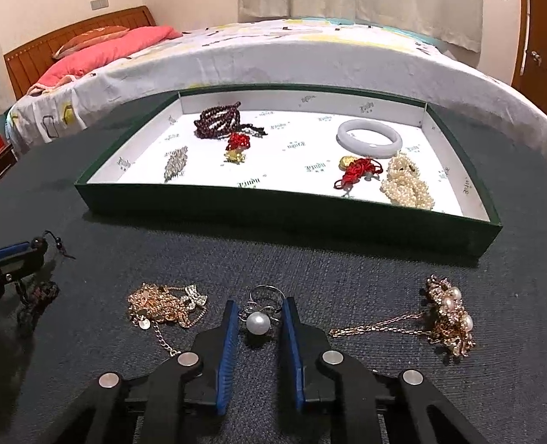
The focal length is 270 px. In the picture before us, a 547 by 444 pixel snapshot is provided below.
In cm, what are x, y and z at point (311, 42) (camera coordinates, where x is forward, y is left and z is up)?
(41.5, -7.6, 34.5)

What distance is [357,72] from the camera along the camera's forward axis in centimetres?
41.1

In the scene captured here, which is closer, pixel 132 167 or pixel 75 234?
pixel 75 234

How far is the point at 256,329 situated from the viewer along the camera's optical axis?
11.5cm

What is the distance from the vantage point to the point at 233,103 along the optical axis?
314mm

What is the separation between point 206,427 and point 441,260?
0.168 meters

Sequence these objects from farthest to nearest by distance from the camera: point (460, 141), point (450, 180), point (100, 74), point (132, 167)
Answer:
1. point (100, 74)
2. point (460, 141)
3. point (132, 167)
4. point (450, 180)

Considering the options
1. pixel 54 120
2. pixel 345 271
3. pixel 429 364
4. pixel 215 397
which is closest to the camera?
pixel 215 397

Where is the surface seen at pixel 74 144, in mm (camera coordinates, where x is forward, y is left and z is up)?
(350, 342, 146)

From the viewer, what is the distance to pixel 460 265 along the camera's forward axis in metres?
0.144

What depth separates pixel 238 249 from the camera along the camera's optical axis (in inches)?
6.46

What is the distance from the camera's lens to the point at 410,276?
5.60 inches

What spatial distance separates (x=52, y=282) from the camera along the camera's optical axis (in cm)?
14.3

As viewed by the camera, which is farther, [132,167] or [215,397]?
[132,167]

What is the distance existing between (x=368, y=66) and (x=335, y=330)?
46.1 cm

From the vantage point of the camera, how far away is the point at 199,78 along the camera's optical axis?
500mm

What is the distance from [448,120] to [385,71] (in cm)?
14.5

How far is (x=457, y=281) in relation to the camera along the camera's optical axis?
0.447ft

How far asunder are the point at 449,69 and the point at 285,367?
1.754ft

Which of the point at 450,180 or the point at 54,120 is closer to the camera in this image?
the point at 450,180

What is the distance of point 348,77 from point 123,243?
0.451 m

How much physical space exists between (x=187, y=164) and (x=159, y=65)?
464 mm

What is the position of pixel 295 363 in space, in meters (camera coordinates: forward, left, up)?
(0.073, -0.007, -0.043)
